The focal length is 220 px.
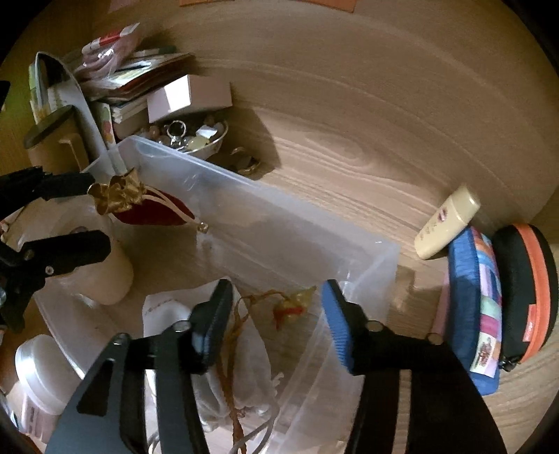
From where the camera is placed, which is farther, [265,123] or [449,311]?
[265,123]

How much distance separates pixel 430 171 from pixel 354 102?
11.2 cm

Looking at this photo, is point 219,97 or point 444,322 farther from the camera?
point 219,97

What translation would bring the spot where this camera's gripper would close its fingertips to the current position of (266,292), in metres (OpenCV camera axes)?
(-0.009, 0.013, 0.045)

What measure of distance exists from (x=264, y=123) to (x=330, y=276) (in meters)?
0.184

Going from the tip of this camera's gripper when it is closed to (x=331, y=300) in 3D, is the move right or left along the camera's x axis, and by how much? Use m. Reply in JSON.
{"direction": "right", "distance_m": 0.026}

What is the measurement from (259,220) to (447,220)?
191 mm

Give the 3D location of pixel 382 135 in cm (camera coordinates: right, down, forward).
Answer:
(10.9, -10.0, 18.7)

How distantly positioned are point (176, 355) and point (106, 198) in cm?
11.5

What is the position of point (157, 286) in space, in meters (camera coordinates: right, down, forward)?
(-0.102, 0.047, 0.163)

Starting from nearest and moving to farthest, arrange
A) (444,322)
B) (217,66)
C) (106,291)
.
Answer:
(106,291) → (444,322) → (217,66)

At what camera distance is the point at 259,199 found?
0.149 meters

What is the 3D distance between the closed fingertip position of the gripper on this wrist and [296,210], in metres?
0.054

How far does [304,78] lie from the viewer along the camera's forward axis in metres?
0.175

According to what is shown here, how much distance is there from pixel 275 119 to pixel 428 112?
0.167m

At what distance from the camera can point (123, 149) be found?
0.164 metres

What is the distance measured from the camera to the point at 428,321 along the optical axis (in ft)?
0.566

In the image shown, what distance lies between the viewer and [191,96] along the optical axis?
6.34 inches

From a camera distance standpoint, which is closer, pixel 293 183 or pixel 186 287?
pixel 186 287

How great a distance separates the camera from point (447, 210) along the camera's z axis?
0.173 m

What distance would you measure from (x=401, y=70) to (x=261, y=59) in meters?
0.140

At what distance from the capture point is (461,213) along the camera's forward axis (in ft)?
0.505

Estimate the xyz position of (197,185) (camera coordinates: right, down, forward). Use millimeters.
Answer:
(-66, -39, 171)

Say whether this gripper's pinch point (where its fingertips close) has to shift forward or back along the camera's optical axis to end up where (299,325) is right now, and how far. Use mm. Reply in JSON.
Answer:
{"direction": "forward", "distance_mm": 31}

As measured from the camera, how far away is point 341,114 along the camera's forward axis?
0.190 metres

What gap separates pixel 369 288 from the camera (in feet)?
0.423

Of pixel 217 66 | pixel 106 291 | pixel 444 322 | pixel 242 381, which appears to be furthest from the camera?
pixel 217 66
